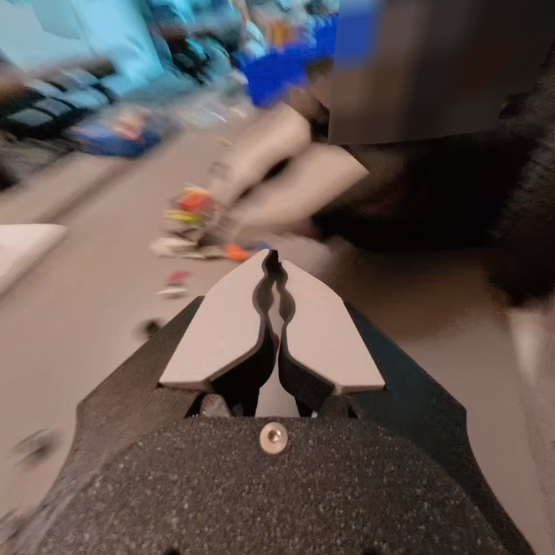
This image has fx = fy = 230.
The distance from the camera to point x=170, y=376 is 6.5 centimeters.
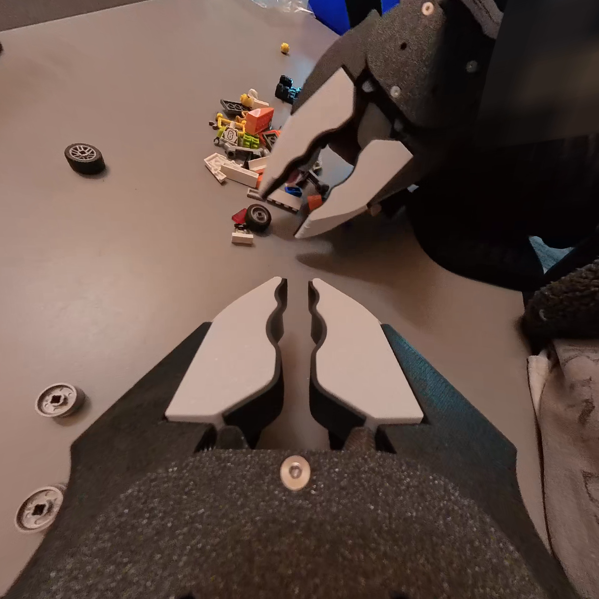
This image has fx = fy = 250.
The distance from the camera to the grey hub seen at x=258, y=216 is 20.2 centimeters.
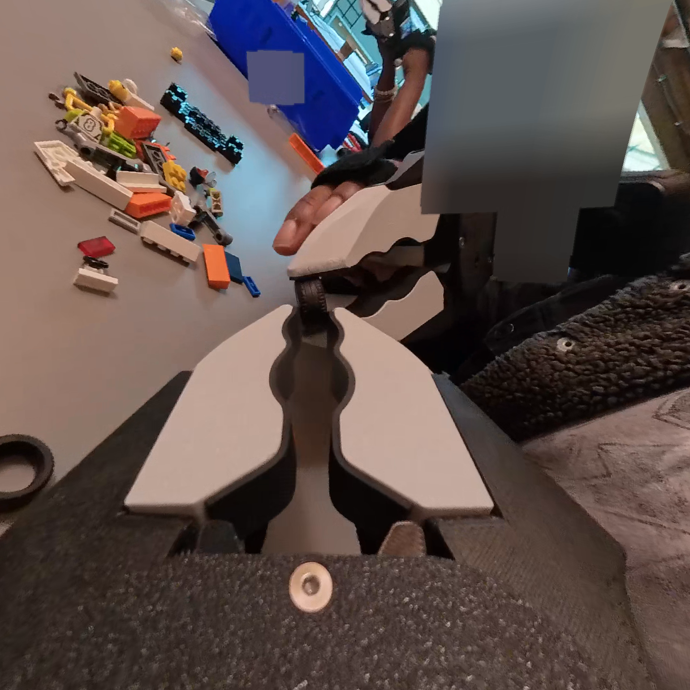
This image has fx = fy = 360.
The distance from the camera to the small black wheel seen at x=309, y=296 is 13.3 centimeters.
